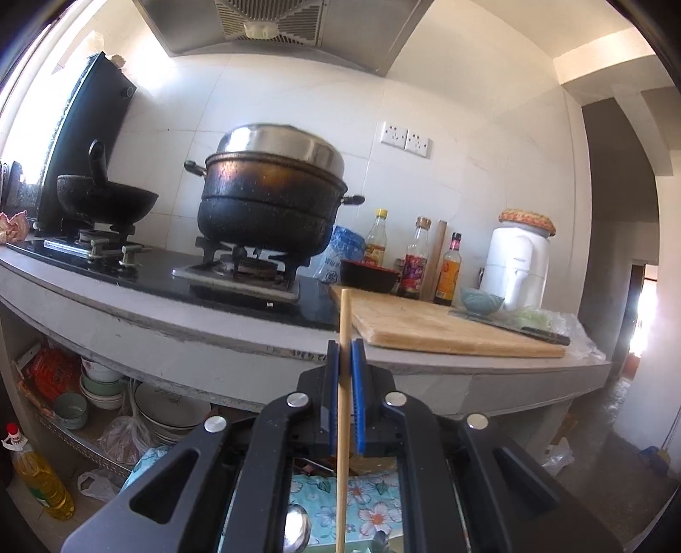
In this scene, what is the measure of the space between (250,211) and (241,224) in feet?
0.078

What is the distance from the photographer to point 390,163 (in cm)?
76.1

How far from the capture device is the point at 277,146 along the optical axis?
350 millimetres

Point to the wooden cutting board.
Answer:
(447, 328)

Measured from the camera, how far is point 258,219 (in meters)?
0.365

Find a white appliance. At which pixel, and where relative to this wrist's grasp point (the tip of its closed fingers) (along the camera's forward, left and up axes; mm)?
[517, 268], offset (476, -491, 85)

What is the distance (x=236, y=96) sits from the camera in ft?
2.126

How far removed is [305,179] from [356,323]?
0.753 ft

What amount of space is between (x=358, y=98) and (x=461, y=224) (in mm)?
562

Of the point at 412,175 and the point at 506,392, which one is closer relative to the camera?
the point at 506,392

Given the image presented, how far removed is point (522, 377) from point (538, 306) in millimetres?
504

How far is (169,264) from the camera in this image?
0.435 m

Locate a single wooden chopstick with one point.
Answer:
(344, 383)

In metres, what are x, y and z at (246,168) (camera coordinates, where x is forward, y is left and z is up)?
(0.350, 0.143, 0.179)

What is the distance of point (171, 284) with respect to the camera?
297 mm

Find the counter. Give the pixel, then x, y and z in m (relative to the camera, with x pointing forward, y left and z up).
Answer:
[149, 315], at (0.201, 0.183, -0.027)

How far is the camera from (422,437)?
0.060 metres

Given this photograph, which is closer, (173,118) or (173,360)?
(173,360)

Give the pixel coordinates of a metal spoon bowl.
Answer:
(296, 528)

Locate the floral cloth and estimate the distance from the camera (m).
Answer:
[370, 502], 0.312 m

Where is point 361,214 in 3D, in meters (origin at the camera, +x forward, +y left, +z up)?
(0.768, -0.063, 0.219)

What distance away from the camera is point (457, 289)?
841mm

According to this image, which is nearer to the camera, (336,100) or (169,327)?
(169,327)
